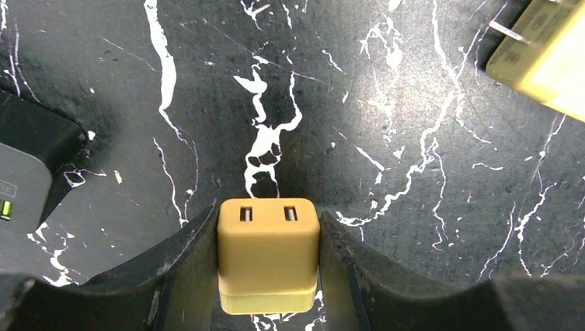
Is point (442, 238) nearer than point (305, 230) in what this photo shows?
No

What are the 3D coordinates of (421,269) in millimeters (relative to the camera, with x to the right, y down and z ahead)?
(71, 57, 187)

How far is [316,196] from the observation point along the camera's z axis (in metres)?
0.166

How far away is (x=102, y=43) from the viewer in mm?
134

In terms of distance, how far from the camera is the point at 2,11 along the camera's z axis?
0.423ft

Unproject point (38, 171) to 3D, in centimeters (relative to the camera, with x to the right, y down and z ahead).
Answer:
(-10.1, 0.2, 12.7)

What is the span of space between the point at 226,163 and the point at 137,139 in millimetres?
43

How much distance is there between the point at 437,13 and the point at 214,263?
123 mm

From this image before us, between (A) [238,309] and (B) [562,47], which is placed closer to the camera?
(B) [562,47]

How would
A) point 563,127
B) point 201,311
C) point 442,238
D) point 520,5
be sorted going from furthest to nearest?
point 442,238, point 563,127, point 520,5, point 201,311

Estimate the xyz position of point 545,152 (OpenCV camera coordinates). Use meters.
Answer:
(0.110, -0.006, 0.151)

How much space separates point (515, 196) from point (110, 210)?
204mm

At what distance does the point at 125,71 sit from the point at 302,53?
0.075 metres

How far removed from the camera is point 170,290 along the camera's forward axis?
0.235 ft

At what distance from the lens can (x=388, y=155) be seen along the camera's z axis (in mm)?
154

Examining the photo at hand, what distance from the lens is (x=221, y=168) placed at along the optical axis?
16.0cm

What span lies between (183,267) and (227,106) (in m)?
0.082

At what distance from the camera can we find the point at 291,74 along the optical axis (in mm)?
138

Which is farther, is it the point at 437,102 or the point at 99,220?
the point at 99,220

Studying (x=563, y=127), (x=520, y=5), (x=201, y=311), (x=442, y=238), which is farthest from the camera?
(x=442, y=238)

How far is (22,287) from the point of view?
0.034 meters

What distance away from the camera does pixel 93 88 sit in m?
0.143

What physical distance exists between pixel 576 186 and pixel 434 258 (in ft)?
0.233
